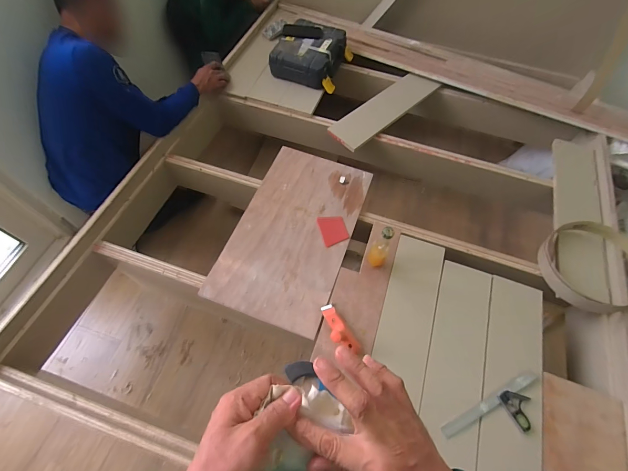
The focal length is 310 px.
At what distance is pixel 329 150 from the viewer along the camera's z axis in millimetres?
1379

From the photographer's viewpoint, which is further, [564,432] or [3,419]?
[3,419]

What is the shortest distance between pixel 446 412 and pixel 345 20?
176.8 centimetres

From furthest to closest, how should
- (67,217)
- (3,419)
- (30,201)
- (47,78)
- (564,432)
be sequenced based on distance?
1. (67,217)
2. (30,201)
3. (3,419)
4. (47,78)
5. (564,432)

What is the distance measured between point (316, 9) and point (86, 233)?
1.554 m

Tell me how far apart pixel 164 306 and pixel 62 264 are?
445 millimetres

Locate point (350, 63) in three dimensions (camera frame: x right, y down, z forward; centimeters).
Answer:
(17.2, -80.8, 148.4)

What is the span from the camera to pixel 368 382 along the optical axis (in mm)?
278

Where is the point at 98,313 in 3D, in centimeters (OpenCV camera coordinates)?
(-88.1, 31.8, 128.9)

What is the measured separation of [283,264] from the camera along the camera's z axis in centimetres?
97.6

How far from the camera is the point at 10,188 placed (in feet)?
3.954

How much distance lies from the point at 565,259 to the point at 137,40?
1.784m

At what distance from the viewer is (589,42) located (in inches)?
58.64

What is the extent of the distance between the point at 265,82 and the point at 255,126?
0.637 feet

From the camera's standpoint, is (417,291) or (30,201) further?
(30,201)

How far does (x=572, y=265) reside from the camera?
1.056m

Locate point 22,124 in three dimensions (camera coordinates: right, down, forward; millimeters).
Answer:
(-1057, -403, 1143)

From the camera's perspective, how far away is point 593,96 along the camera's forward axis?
1264mm

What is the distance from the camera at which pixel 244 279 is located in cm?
94.9

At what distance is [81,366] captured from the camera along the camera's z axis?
121.8cm

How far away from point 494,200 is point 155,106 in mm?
1564

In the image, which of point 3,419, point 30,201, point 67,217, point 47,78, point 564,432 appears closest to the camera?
point 564,432

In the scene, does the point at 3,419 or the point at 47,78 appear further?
the point at 3,419
